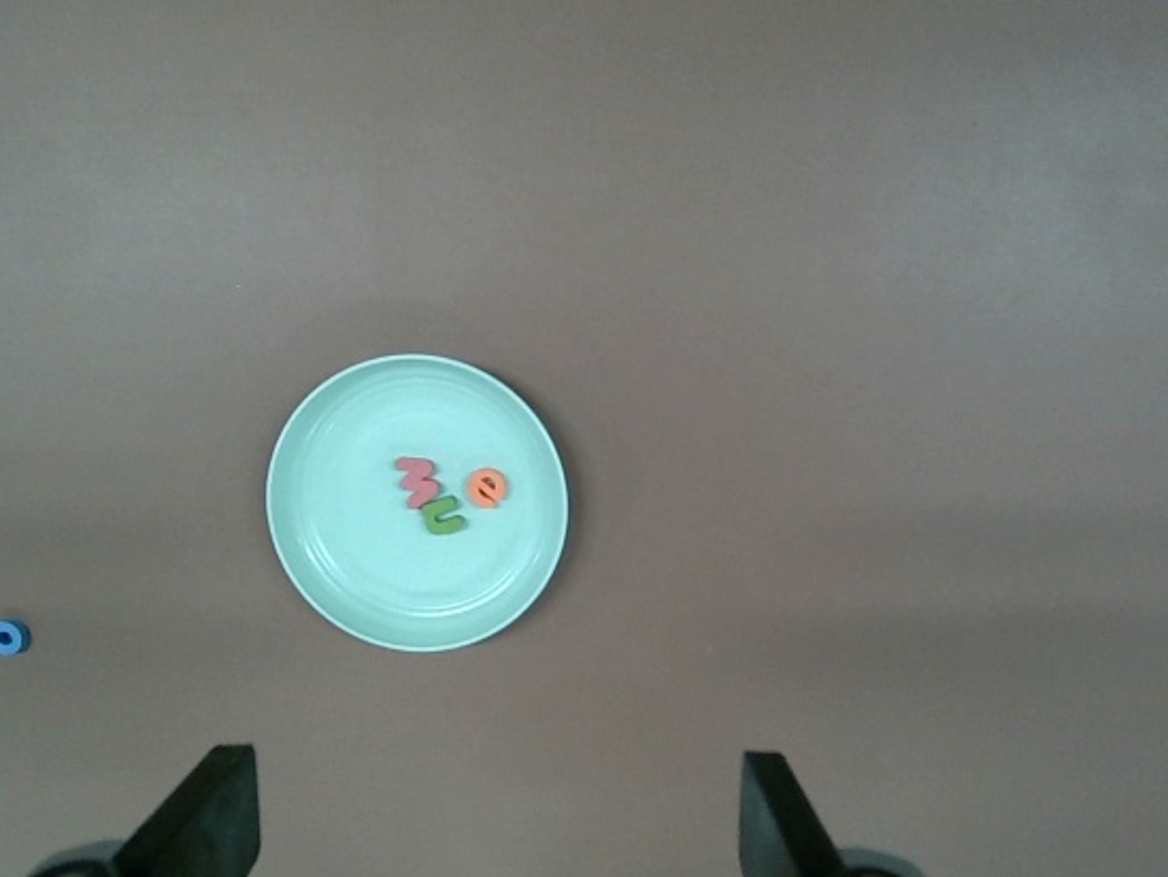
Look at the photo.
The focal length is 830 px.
Need depth of the green plate at pixel (315, 571) from the camera.
Answer: 561 millimeters from the camera.
Any idea how wide the green plate at pixel (315, 571) is?
Answer: Around 200 millimeters across.
